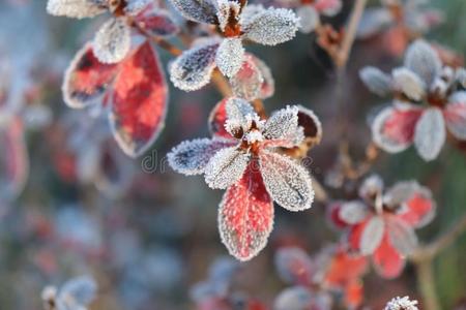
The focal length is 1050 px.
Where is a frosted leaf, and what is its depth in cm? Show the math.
Location: (245, 216)
Edges: (241, 259), (251, 164)
Apparent span = sqrt((251 - 241)^2 + (259 - 164)^2) = 96 px
True span: about 1.9 cm
Distance = focal length * true span / apparent span = 1050 * 1.9 / 96 = 20.8 cm
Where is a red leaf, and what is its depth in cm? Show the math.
Location: (139, 101)
Edges: (133, 156), (146, 41)
Apparent span = sqrt((146 - 133)^2 + (156 - 41)^2) = 116 px
True span: about 2.6 cm
Distance = focal length * true span / apparent span = 1050 * 2.6 / 116 = 23.5 cm
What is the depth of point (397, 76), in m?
0.23
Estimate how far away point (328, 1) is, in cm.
24.2
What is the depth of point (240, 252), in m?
0.20
